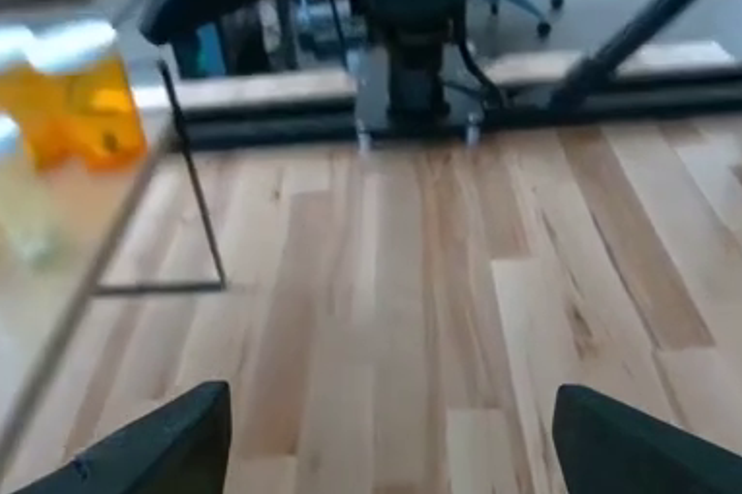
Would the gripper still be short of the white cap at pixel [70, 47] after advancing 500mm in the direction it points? no
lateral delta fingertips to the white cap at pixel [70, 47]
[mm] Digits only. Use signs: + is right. -152
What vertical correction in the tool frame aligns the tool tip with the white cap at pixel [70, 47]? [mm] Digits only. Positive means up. 70
